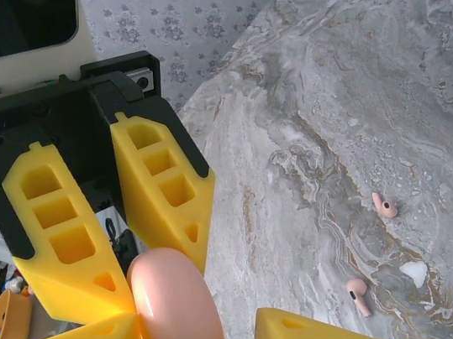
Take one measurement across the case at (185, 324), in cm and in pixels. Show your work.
Real span ≈ 2.1 cm
Edges: (141, 334), (219, 318)
Apparent span = √((219 - 141)² + (334 - 318)²) = 80 px
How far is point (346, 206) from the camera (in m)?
0.335
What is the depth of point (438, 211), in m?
0.274
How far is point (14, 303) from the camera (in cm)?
78.6
